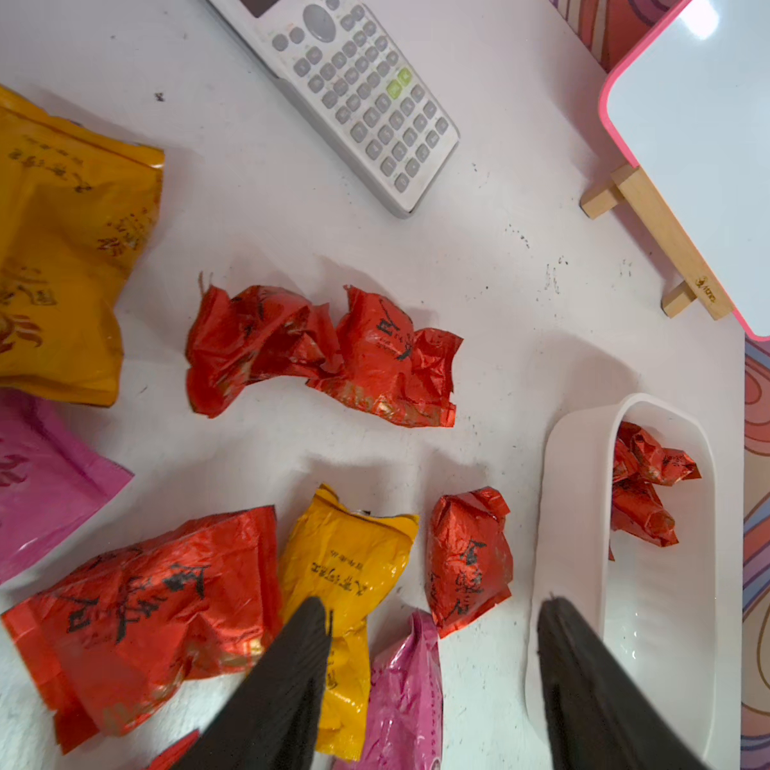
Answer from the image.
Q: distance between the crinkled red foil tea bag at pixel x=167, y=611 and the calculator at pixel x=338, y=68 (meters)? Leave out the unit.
0.259
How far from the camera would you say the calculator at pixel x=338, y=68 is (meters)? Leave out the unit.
0.240
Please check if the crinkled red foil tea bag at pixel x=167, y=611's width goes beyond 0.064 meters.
No.
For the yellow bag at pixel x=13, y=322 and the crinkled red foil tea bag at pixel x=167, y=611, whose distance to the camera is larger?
crinkled red foil tea bag
